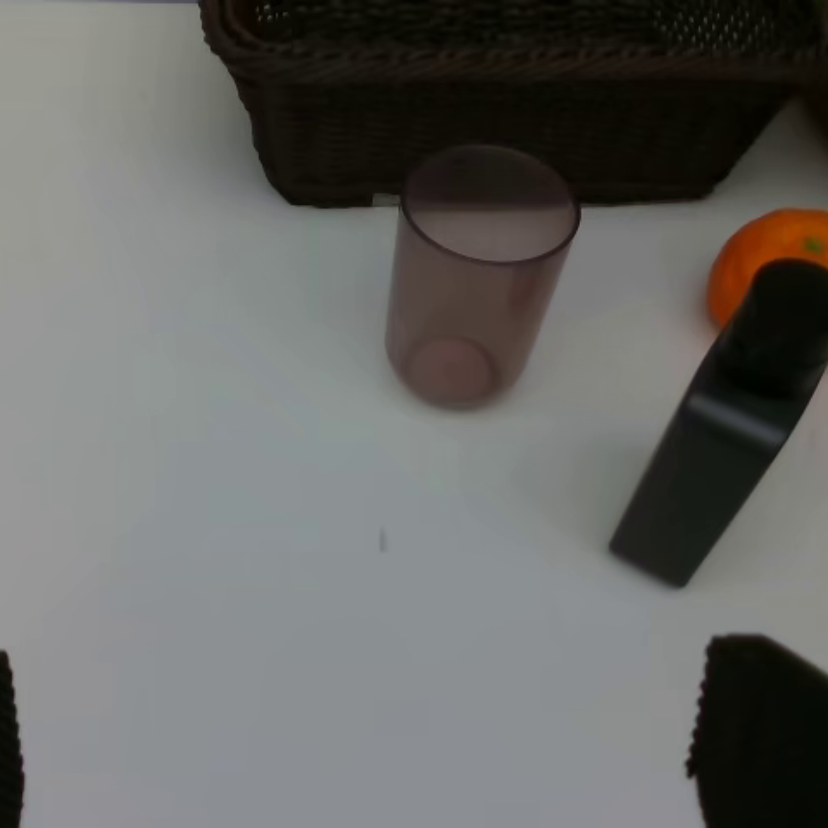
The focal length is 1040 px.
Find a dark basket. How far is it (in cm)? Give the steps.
Location: (509, 95)
Endpoints: (244, 104), (784, 104)
Span in pixels = 784 - 244 = 540 px
Real span: about 24.2 cm
Distance = focal length * real span / span in pixels = 1040 * 24.2 / 540 = 46.6 cm
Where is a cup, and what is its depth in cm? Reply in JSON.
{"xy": [480, 276], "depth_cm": 38.5}
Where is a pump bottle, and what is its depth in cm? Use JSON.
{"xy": [730, 452], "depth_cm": 34.3}
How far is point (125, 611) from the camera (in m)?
0.394
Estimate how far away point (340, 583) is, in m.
0.407
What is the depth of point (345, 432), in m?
0.451
